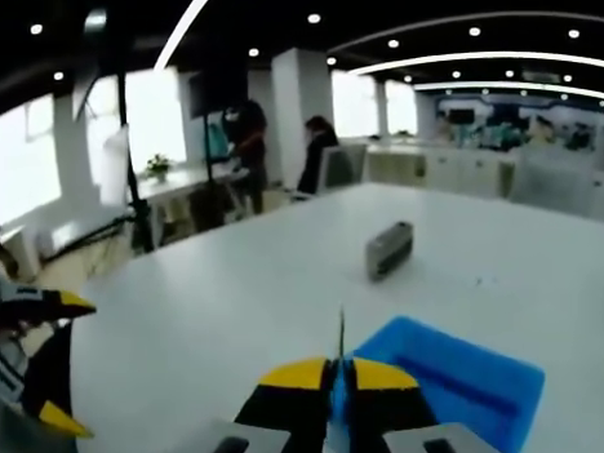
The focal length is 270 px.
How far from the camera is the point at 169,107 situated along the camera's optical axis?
379.8 cm

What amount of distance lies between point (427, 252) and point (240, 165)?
228.0 cm

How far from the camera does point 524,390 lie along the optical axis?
147 mm

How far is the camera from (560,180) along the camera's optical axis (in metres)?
0.947

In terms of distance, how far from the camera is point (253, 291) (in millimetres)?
448

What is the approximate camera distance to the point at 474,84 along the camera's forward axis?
4.226m

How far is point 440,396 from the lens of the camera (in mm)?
201

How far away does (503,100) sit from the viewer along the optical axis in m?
3.822

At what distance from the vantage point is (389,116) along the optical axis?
536.2 centimetres

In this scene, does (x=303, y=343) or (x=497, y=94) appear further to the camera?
(x=497, y=94)

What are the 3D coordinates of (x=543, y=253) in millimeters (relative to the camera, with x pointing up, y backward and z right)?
(-58, -397, 492)

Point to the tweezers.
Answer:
[342,341]

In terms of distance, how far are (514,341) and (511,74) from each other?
593.1cm

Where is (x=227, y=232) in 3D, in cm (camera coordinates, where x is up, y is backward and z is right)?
(-1.8, -75.4, -21.0)

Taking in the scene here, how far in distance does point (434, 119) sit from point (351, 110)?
1755 mm

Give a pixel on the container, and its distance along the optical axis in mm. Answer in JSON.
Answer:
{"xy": [449, 380], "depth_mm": 212}

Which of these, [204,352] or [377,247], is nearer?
[204,352]

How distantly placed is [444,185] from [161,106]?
4211 millimetres

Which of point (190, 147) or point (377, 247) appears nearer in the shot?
point (377, 247)
